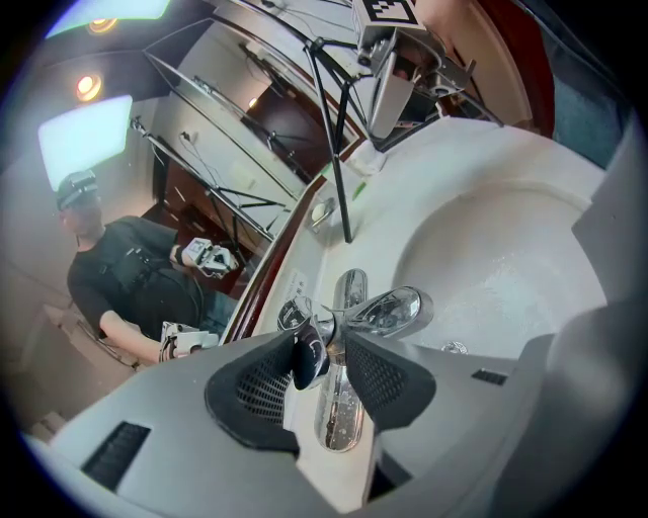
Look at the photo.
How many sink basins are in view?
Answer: One basin
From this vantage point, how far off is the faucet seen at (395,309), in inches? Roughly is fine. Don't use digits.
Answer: four inches
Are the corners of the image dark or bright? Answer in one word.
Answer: Dark
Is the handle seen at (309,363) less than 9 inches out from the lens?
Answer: yep
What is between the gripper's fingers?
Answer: The shiny metal handle of the faucet is between the gripper's fingers.
